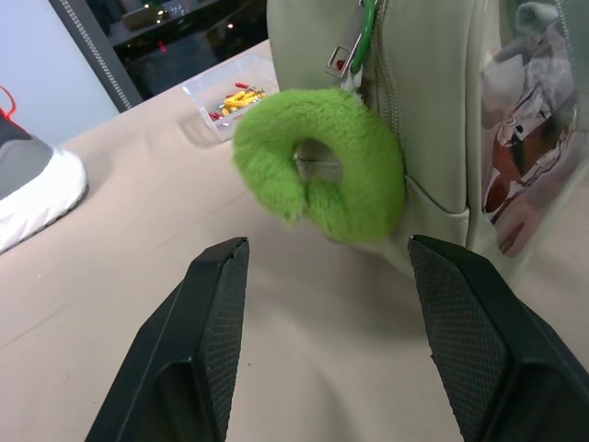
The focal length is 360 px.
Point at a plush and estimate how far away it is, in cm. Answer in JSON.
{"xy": [356, 209], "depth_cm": 12.9}
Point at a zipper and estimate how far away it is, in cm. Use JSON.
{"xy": [387, 110], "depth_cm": 12.0}
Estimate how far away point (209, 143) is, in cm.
39.4
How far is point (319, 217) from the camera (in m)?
0.137
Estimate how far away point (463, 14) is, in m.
0.090
